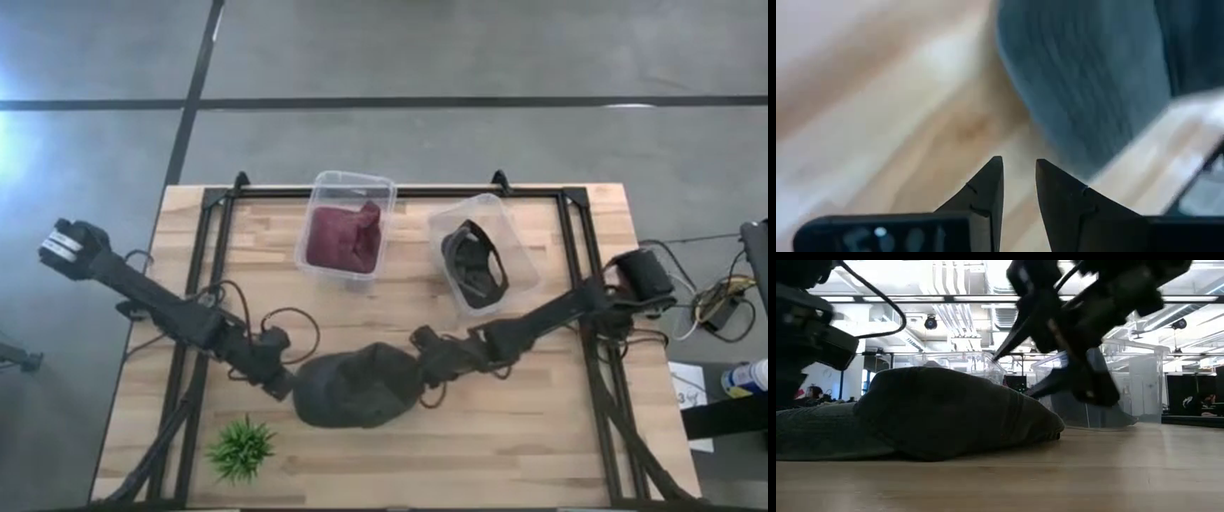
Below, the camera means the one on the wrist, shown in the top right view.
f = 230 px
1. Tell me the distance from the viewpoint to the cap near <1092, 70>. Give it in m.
That's 0.134 m.
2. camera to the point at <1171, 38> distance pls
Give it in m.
I'd estimate 0.156 m.
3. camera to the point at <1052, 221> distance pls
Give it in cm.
Somewhere near 8.3 cm.
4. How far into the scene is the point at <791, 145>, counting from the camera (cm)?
Looks like 9.8 cm.
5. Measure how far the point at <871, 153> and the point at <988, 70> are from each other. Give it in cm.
It comes to 7.6 cm.
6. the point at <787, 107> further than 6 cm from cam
yes
